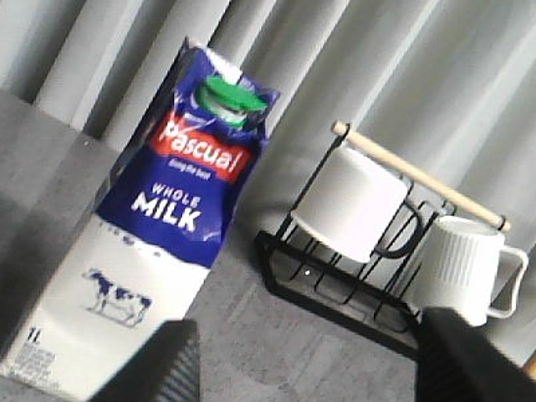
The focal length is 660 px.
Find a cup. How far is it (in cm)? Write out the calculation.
Pixel: (456, 279)
Endpoints: (424, 258), (519, 287)
Size in the image = √((519 − 424)² + (287 − 258)²) = 99 px
Actual size ≈ 10.5 cm
Distance from the camera = focal length × actual size ÷ size in the image = 660 × 10.5 ÷ 99 = 70.0 cm
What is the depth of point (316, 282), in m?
0.730
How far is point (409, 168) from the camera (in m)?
0.725
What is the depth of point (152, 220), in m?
0.333
